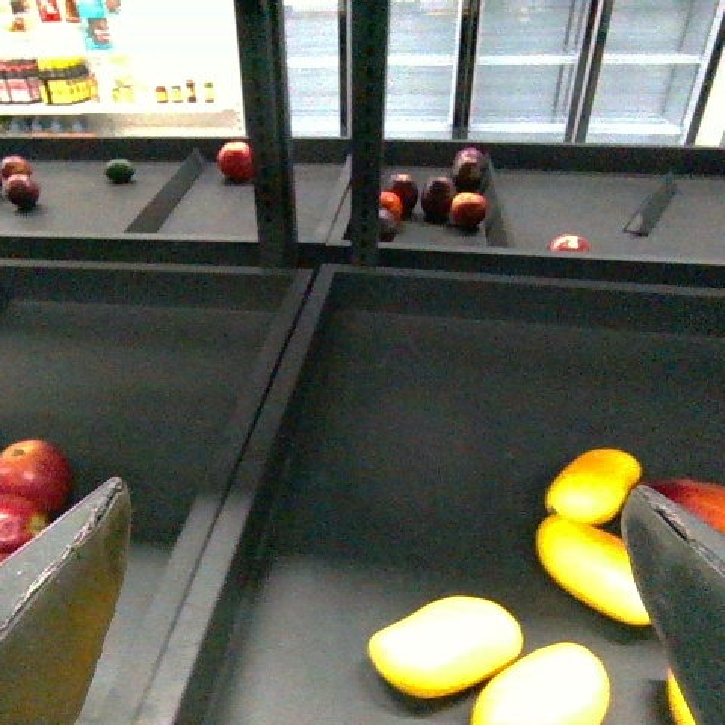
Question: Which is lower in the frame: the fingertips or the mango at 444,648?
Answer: The mango at 444,648 is lower in the frame.

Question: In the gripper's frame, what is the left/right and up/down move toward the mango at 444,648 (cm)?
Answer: You'd move 7.8 cm to the right and 32.6 cm down.

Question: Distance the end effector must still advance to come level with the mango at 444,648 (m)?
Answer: I'd say 0.201 m.

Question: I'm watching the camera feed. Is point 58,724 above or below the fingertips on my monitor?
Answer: In the 2D image, point 58,724 is below the fingertips.

